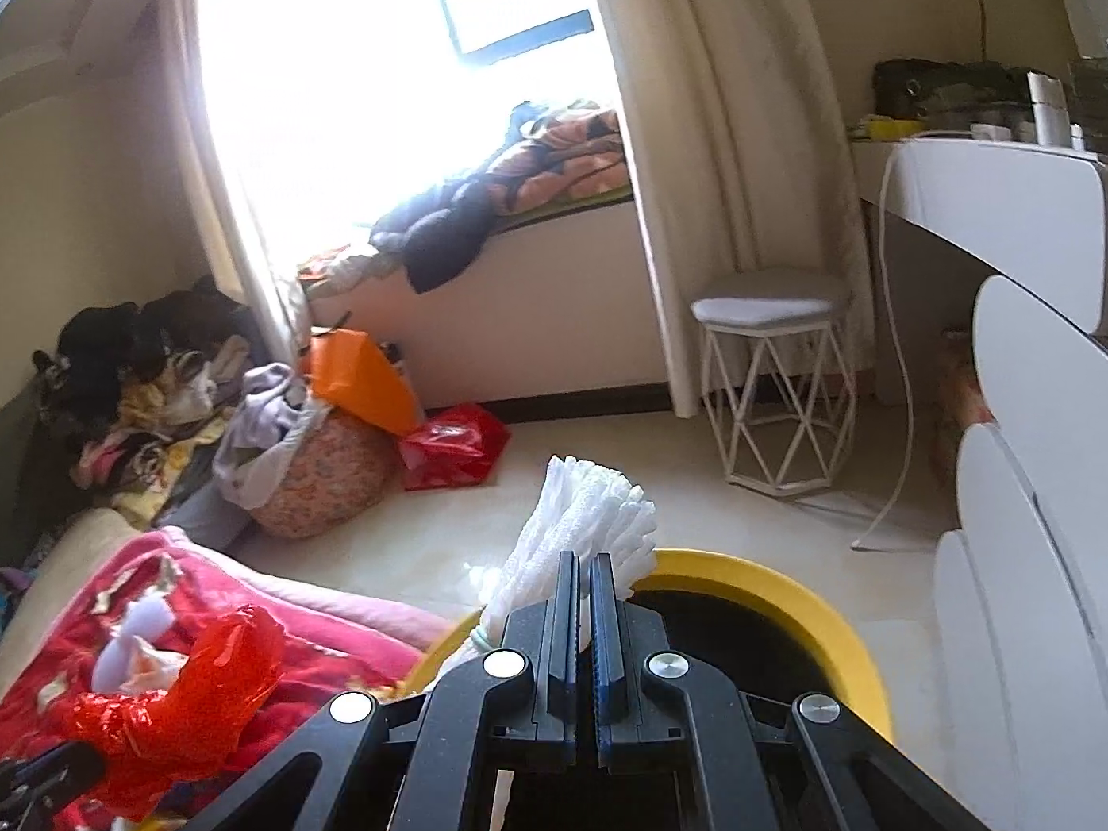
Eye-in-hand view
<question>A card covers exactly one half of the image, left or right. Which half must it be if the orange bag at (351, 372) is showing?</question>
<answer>right</answer>
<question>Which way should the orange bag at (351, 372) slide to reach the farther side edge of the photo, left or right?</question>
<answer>right</answer>
